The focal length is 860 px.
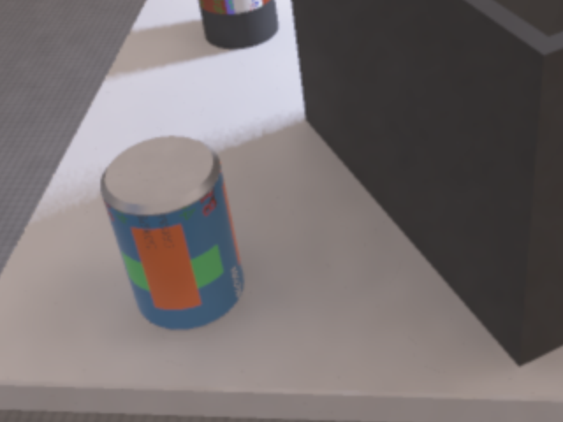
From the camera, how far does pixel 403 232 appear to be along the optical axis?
614 mm

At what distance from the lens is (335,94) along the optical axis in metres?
0.640

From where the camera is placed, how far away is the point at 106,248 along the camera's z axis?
2.102 ft

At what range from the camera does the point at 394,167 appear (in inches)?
22.99

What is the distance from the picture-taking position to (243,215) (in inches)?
25.59

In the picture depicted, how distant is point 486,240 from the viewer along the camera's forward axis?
495 millimetres

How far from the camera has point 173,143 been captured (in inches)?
21.35
